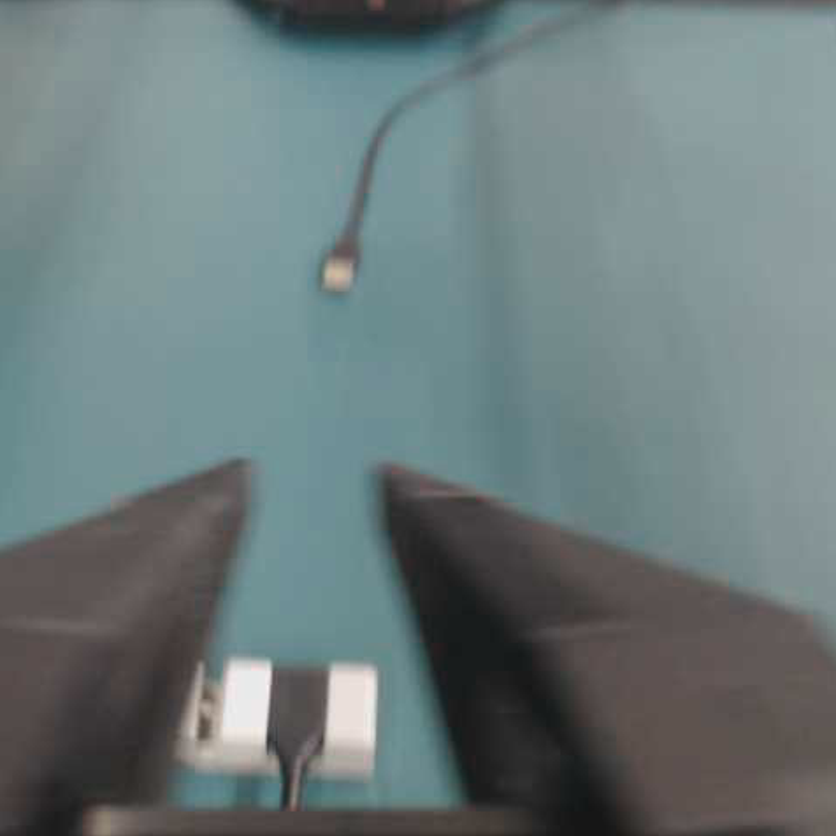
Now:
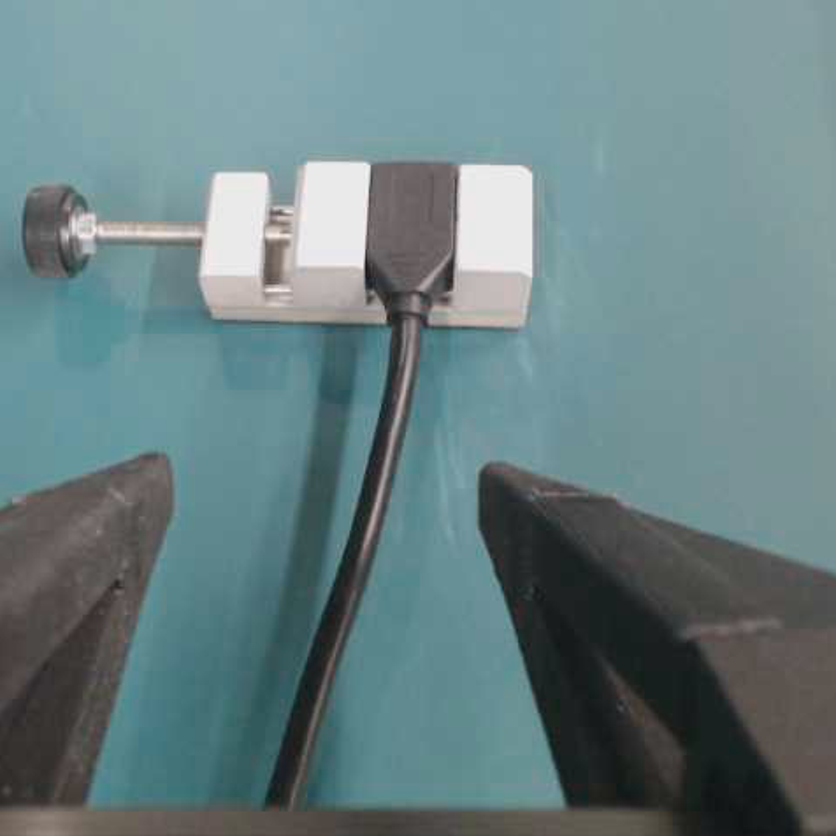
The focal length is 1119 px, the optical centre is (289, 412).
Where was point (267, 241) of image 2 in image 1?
[203, 712]
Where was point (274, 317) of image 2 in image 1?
[204, 763]
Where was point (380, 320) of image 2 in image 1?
[274, 774]
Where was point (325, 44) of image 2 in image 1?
[248, 562]
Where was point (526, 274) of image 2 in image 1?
[369, 748]
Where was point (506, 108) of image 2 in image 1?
[366, 616]
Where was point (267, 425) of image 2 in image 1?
out of view
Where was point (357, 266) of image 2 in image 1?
[261, 734]
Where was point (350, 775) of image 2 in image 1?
out of view
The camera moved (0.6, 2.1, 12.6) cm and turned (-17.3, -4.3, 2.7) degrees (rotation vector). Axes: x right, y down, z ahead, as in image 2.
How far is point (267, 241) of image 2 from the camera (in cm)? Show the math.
Same point in image 1: (203, 712)
Lens distortion: small
With the camera's turn undone = (203, 712) rotated by (17.3, 4.3, -2.7) degrees = (295, 368)
Shift in y = 368 - 241 = 127 px
Pixels from centre = 368 - 412 = -44 px
Depth = (focal length * move down - pixels from centre * move ahead) / shift = (1119 * 2.1 - (-44) * 12.6) / 127 = (2349.9 - (-554.4)) / 127 = 2904.3 / 127 = 22.9 cm
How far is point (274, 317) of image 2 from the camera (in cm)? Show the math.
Same point in image 1: (204, 763)
Lens distortion: small
With the camera's turn undone = (204, 763) rotated by (17.3, 4.3, -2.7) degrees = (299, 415)
Shift in y = 415 - 317 = 98 px
Pixels from centre = 415 - 412 = 3 px
Depth = (focal length * move down - pixels from centre * move ahead) / shift = (1119 * 2.1 - 3 * 12.6) / 98 = (2349.9 - 37.8) / 98 = 2312.1 / 98 = 23.6 cm
